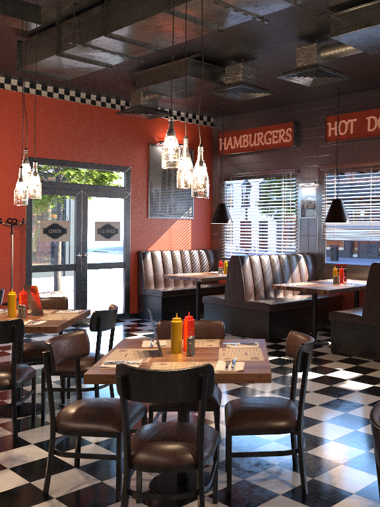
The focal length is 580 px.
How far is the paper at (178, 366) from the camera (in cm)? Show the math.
Edges: (150, 366), (215, 365)
Physical span ~ 34.6 cm
Span in the image = sqrt((215 - 150)**2 + (366 - 365)**2) = 65 px
Depth = focal length * physical span / span in the image = 580 * 34.6 / 65 = 308.7 cm
